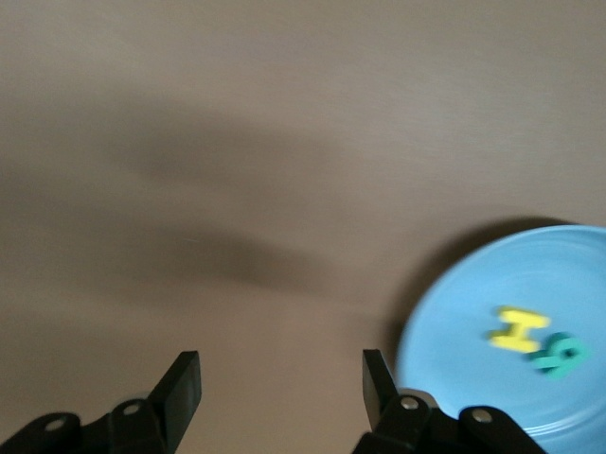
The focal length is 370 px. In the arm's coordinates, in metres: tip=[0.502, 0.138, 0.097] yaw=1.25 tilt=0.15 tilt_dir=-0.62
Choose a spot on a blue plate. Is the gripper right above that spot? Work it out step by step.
Blue plate: pixel (473, 322)
Where the gripper would land: (294, 276)
Offset right in the image: about 0.128 m
Offset up in the image: about -0.032 m
Image right, in the arm's axes = (cos(yaw), sin(yaw)) = (cos(1.25), sin(1.25)) = (0.315, 0.949)
Image up, in the arm's axes = (-sin(yaw), cos(yaw)) = (-0.949, 0.315)
Move = offset right * image right + offset up * image up = 0.128 * (0.315, 0.949) + (-0.032) * (-0.949, 0.315) = (0.071, 0.111) m
Target = tip + move = (0.502, 0.138) + (0.071, 0.111) = (0.573, 0.249) m
Distance to move = sqrt(0.071^2 + 0.111^2) = 0.132 m
Lined up (within 0.02 m)? 0.132 >= 0.02, so no
